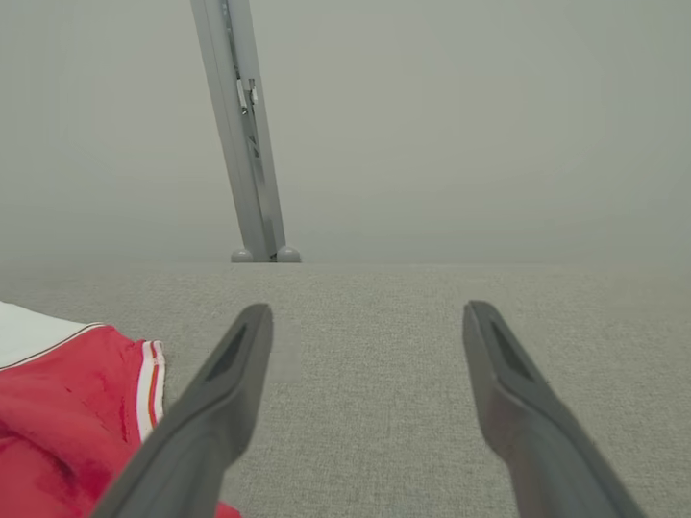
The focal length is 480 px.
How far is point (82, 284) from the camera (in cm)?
45.6
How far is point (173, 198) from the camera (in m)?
0.756
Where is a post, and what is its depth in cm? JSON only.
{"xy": [228, 85], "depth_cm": 66.1}
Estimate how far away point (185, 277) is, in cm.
46.1
